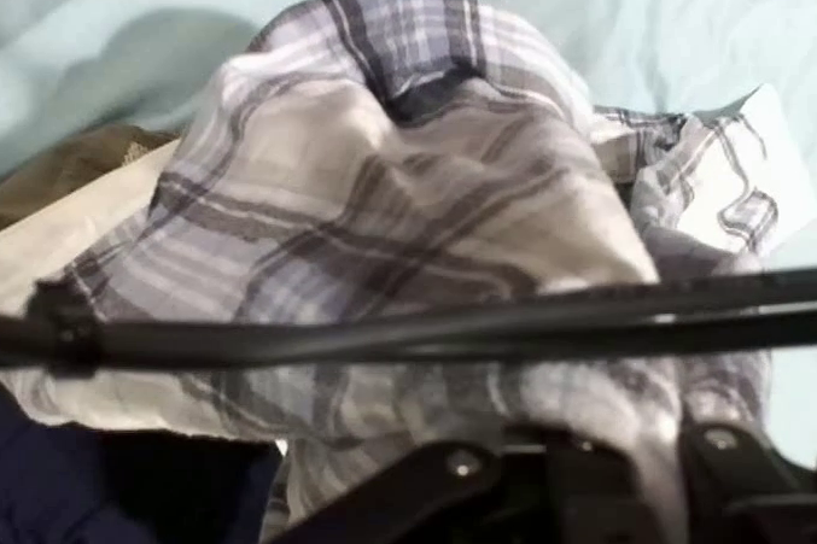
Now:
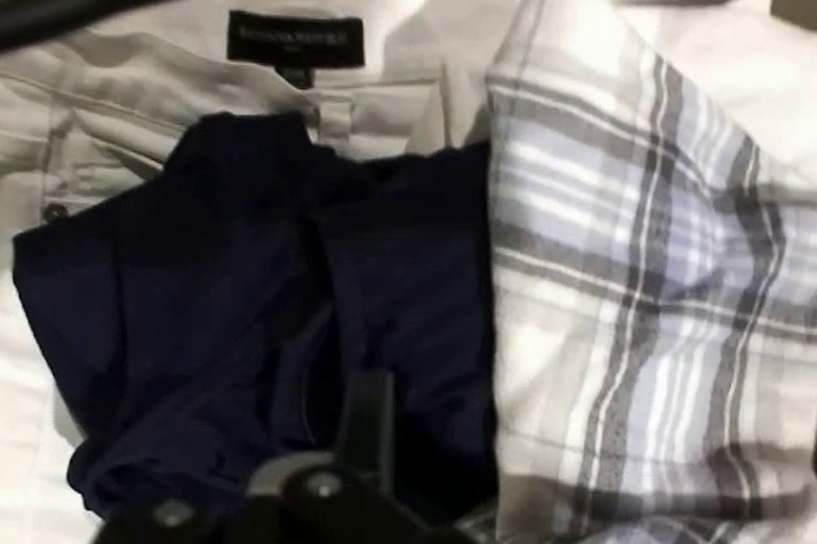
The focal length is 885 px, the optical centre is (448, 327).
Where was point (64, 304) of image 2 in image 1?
out of view
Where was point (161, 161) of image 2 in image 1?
out of view
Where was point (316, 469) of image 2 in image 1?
on the gripper
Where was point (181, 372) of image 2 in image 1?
out of view
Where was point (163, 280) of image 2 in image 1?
out of view
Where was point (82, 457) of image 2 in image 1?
out of view
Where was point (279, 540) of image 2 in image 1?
on the gripper
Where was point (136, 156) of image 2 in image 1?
out of view
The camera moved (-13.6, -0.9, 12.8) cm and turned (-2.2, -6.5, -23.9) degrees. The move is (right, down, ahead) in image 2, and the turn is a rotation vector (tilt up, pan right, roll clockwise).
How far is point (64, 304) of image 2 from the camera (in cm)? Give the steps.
Match in image 1: out of view, so can't triangulate
Estimated depth: about 34.1 cm
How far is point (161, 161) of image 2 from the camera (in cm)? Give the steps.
Match in image 1: out of view, so can't triangulate
Estimated depth: about 35.7 cm
